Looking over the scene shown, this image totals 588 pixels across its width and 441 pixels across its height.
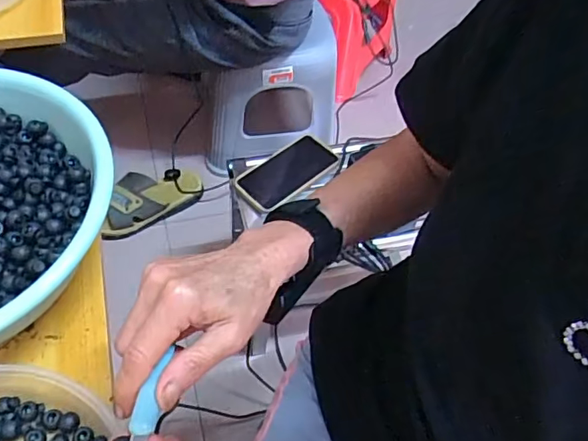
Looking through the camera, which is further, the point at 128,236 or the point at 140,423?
the point at 128,236

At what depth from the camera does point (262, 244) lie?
1.162 feet

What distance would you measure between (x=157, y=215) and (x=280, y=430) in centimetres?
72.4

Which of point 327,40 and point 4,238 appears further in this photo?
point 327,40

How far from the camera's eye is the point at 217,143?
3.684 feet

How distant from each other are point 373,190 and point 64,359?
290 millimetres

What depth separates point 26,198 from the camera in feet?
1.419

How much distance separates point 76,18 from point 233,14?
0.988 ft

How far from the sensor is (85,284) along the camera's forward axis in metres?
0.462

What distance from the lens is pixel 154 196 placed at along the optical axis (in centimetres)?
108.8

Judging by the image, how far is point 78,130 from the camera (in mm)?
487

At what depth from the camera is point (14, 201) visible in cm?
43.1

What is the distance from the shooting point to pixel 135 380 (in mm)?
286

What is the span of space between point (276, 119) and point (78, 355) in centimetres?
106.9

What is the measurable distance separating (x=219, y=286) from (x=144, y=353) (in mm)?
57

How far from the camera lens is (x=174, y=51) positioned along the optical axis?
0.944 m

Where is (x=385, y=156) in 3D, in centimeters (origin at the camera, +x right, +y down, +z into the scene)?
(7.2, -5.1, 42.2)

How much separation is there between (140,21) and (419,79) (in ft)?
2.354

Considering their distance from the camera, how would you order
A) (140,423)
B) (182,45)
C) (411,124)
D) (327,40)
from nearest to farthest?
(140,423) → (411,124) → (182,45) → (327,40)

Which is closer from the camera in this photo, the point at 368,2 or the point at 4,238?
the point at 4,238

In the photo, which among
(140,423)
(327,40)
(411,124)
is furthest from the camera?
(327,40)

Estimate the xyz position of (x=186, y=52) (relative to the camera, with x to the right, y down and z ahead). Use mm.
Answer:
(-199, -312, 954)

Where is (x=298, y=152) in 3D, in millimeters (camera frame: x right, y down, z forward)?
(7, -108, 825)
